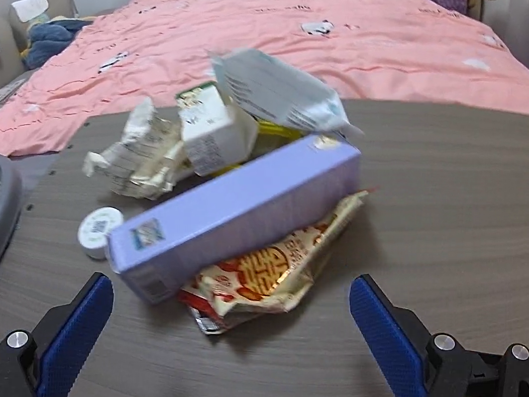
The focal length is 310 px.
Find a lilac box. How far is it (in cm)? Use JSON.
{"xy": [232, 217], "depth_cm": 15.3}
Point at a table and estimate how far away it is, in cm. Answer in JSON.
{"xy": [458, 232], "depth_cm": 16.5}
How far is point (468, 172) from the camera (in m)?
0.195
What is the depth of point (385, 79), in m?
0.465
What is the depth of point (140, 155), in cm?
21.9
